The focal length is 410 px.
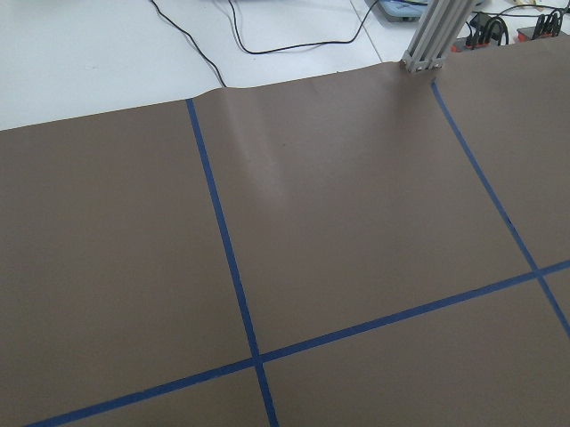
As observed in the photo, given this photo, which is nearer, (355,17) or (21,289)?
(21,289)

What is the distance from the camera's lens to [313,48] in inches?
33.60

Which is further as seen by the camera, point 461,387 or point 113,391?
point 461,387

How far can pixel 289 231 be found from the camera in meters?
0.56

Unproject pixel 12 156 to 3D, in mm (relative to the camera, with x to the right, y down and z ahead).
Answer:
(-375, -83, 568)

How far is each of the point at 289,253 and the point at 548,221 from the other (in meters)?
0.39

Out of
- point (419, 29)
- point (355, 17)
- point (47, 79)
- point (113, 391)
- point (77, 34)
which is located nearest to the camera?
point (113, 391)

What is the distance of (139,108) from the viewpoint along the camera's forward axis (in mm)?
621

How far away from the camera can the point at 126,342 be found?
1.586 feet

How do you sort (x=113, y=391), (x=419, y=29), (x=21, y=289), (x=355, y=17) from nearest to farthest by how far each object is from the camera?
(x=113, y=391) < (x=21, y=289) < (x=419, y=29) < (x=355, y=17)

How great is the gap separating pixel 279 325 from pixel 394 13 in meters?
0.71

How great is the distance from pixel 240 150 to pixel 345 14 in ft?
1.61

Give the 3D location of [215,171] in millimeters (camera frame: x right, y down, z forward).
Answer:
(-99, -64, 589)

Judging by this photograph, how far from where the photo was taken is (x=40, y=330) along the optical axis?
480 mm

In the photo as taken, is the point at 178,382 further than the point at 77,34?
No

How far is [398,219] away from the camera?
58.5 centimetres

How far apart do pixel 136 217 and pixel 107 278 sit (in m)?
0.09

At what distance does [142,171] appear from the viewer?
57.8 centimetres

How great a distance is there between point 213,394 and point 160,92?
0.55m

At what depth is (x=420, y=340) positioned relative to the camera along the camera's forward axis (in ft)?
1.70

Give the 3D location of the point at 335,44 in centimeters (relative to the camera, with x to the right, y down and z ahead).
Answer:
(10.4, -35.7, 86.2)

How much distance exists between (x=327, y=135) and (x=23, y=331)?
0.47 m

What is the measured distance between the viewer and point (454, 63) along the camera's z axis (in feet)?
2.36
